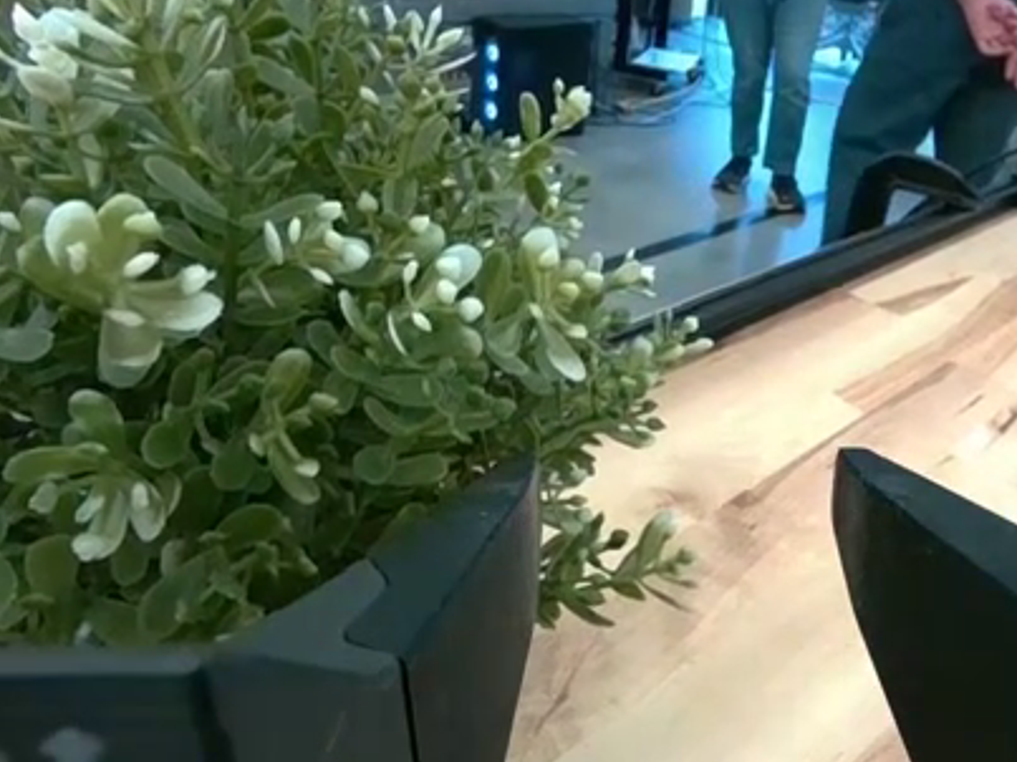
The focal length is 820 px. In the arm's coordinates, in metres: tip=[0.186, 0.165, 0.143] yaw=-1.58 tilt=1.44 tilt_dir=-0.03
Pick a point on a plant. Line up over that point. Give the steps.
Plant: pixel (205, 309)
Where the gripper would land: below the picture
Gap right in the picture ≈ -0.055 m
Gap up in the picture ≈ -0.012 m (measured in the arm's xy plane; from this camera angle, the point appears above the landing spot)
Picture right, in the arm's axes = (cos(yaw), sin(yaw)) = (cos(-1.58), sin(-1.58)) = (-0.009, -1.000)
Picture up, in the arm's axes = (-sin(yaw), cos(yaw)) = (1.000, -0.009)
Move = gap right * picture right + gap up * picture up = -0.055 * (-0.009, -1.000) + (-0.012) * (1.000, -0.009) = (-0.012, 0.055) m
Target = tip + move = (0.186, 0.165) + (-0.012, 0.055) = (0.174, 0.220) m
Distance to move = sqrt((-0.012)^2 + 0.055^2) = 0.056 m
Already lined up (within 0.02 m)? 0.056 >= 0.02, so no
